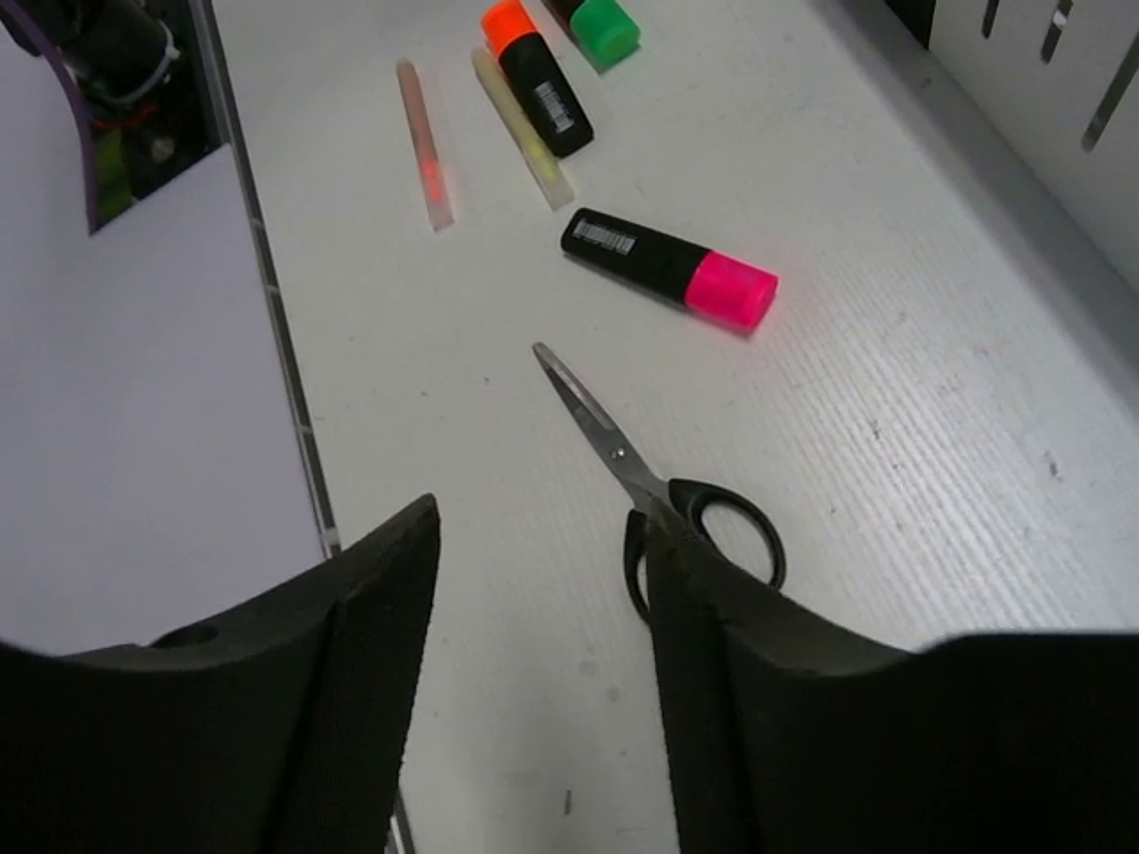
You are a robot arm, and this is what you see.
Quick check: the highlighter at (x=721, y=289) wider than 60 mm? no
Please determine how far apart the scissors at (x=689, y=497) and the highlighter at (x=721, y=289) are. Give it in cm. Straight line: 9.0 cm.
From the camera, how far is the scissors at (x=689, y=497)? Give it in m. Approximately 0.290 m.
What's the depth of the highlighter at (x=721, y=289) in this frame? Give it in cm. Close to 29.9 cm.
